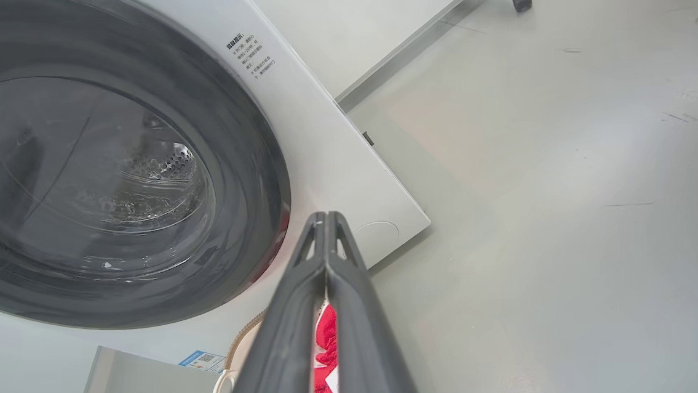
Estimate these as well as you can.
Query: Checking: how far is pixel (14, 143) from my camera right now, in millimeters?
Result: 335 millimeters
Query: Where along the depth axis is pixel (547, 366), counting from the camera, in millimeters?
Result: 385 millimeters
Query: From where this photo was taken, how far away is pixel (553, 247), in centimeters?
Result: 47.0 centimeters
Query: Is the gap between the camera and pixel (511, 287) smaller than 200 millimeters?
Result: nope
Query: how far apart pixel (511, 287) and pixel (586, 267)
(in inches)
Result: 4.0 inches
